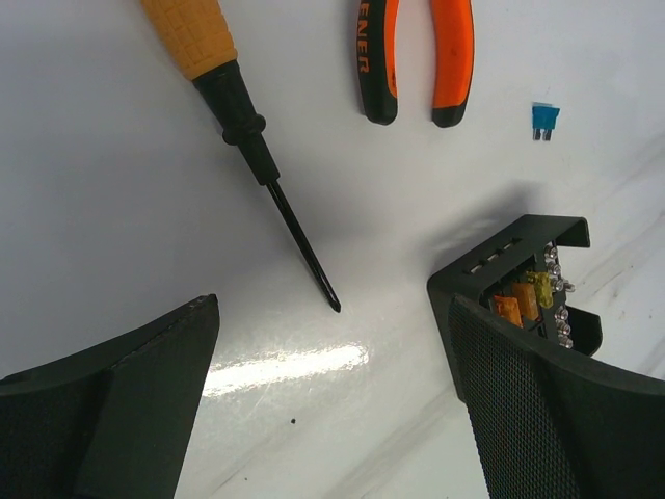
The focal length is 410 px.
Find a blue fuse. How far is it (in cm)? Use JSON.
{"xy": [546, 113], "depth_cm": 22.5}
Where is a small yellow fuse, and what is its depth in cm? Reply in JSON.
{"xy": [523, 291], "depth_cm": 19.4}
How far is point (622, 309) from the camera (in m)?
0.306
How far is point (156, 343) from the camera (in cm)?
10.2
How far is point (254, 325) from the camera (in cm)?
16.2
